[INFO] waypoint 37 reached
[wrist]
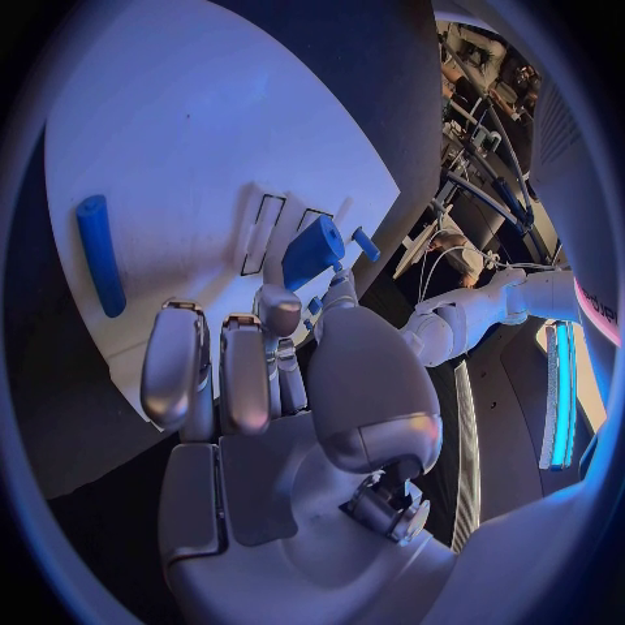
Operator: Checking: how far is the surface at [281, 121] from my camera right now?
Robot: 7.5 cm, roughly.
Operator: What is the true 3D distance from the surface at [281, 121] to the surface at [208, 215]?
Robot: Looks like 5.9 cm.
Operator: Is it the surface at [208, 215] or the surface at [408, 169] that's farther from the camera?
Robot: The surface at [408, 169], I'd say.
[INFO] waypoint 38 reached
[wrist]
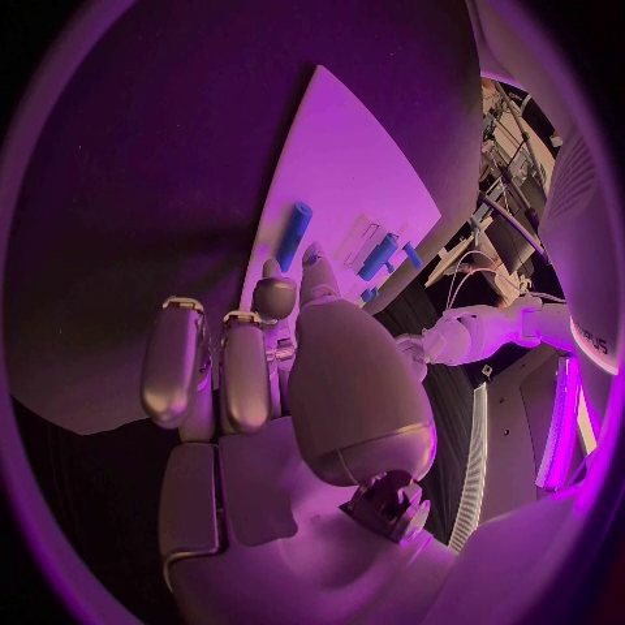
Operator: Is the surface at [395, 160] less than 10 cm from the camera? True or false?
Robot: false
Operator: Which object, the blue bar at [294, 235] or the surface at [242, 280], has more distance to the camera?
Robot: The surface at [242, 280] is more distant.
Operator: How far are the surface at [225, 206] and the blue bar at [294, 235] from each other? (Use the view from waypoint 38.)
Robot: About 5.0 cm, straight-line.
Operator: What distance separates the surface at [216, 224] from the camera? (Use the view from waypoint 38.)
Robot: Roughly 10.1 cm.
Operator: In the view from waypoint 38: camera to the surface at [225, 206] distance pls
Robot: It's 9.6 cm away.
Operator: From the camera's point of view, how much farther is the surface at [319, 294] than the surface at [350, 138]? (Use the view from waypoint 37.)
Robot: Around 18.3 cm, I think.
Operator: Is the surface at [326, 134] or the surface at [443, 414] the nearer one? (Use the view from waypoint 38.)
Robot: The surface at [326, 134], it seems.
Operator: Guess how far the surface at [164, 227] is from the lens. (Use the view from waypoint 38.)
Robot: It's roughly 8.0 cm from the lens.
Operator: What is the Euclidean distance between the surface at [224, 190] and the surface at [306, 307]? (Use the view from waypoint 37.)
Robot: Around 22.0 cm, point to point.
